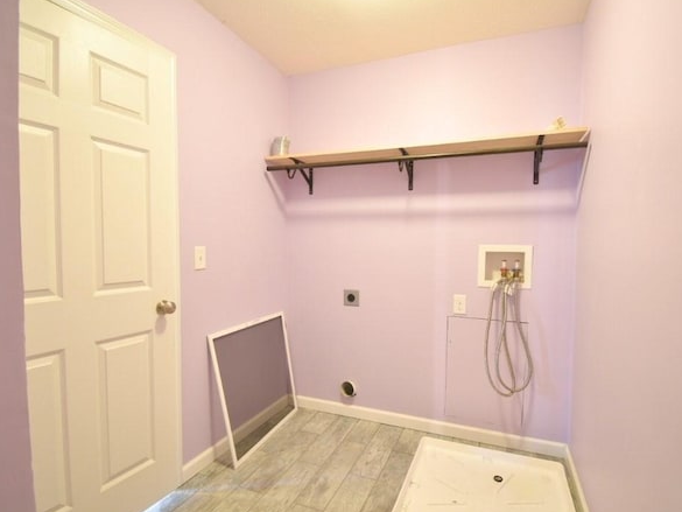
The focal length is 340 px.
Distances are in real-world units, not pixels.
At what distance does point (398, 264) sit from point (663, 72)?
155 cm

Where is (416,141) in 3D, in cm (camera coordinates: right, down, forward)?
(49, -73, 218)

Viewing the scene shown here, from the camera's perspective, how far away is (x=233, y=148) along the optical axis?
2056 millimetres

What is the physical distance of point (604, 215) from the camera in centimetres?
133

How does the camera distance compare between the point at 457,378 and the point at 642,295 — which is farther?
the point at 457,378

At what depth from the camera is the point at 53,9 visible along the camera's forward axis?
1.24 metres

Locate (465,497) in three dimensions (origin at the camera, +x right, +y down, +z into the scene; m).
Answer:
(0.59, 1.14, 1.57)

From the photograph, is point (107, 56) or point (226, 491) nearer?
point (107, 56)

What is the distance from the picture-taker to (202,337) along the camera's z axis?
1861 mm

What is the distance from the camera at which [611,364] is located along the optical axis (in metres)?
1.19

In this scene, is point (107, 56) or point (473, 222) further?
point (473, 222)

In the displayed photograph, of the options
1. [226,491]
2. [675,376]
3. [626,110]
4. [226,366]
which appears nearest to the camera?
[675,376]

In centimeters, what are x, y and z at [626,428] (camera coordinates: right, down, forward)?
(89, 54, 102)

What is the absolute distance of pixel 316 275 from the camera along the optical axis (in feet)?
8.16

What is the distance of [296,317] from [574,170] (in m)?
1.99

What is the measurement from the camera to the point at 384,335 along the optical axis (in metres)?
2.30

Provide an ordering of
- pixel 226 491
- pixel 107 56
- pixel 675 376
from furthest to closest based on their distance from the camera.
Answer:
pixel 226 491, pixel 107 56, pixel 675 376

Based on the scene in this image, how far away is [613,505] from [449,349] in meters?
1.09

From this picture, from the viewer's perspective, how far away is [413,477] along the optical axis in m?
1.71

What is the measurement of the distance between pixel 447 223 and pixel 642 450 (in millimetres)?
1439

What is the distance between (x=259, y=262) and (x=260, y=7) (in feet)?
4.62

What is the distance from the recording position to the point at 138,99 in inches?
59.7

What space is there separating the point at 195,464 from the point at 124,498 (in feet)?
1.26
